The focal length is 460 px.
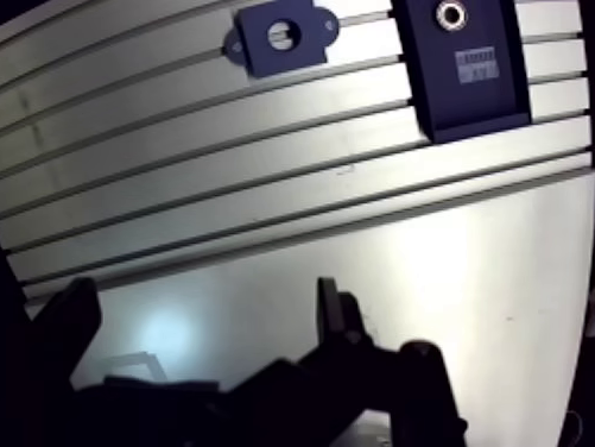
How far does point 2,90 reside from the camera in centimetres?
44.5

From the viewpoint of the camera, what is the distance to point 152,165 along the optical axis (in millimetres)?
496

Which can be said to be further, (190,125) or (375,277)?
(375,277)

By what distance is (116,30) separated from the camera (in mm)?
430

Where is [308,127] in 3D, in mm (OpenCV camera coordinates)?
(12, -104, 488)

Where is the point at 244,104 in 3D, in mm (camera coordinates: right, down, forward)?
(-56, -127, 471)

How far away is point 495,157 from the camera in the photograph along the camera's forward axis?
1.666ft

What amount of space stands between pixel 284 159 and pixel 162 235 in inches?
6.71

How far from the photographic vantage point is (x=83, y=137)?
1.548ft

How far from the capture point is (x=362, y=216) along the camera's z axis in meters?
0.53

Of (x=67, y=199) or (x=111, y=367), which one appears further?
(x=111, y=367)

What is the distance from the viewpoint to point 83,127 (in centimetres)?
46.8

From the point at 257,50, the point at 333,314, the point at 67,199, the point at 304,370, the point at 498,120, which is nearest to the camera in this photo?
the point at 304,370

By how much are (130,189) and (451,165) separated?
374mm

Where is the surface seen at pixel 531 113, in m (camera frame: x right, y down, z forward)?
(0.265, -0.125, 0.456)

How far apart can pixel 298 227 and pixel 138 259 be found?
0.20m

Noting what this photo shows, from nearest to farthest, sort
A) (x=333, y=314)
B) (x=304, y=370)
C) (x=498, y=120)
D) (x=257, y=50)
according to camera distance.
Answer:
(x=304, y=370) → (x=333, y=314) → (x=257, y=50) → (x=498, y=120)

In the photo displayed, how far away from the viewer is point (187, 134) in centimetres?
48.1

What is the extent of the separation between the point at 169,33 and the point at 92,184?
0.20m

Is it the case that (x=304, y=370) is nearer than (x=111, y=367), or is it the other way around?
(x=304, y=370)

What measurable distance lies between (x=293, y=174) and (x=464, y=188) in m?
0.21

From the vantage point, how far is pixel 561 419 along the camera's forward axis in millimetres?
692

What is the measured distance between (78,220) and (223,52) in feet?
0.86
